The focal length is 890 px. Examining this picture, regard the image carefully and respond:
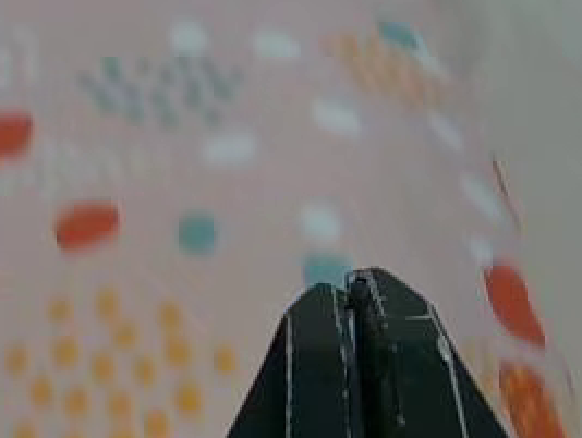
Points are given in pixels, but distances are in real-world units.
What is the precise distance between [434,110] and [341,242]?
0.107 m

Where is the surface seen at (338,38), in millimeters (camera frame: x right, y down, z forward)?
(20, -75, 367)

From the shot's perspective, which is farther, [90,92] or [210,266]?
[90,92]

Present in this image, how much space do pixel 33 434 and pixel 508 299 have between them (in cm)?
15.8

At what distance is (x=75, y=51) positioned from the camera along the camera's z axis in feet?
1.124

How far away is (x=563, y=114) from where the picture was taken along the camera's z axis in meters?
0.512

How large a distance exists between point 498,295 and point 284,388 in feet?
0.728

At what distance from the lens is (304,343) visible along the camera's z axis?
91mm

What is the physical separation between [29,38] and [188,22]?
64 mm

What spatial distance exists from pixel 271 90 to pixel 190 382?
0.130 m

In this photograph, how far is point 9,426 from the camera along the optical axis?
0.738ft

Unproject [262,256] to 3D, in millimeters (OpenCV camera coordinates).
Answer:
(-8, 10, 260)

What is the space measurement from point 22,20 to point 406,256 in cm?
19.2

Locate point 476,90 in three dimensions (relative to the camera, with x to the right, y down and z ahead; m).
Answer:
(0.111, -0.077, 0.534)

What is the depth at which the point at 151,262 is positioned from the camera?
0.256 m

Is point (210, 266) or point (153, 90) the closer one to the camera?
point (210, 266)

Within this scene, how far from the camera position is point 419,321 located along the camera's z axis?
0.293ft

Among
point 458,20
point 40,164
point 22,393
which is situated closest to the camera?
point 22,393

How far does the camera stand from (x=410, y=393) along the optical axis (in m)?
0.080

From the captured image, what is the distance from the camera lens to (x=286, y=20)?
1.213ft

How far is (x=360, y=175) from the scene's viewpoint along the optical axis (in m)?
0.296

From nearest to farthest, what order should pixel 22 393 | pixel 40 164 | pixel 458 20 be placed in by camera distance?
pixel 22 393
pixel 40 164
pixel 458 20
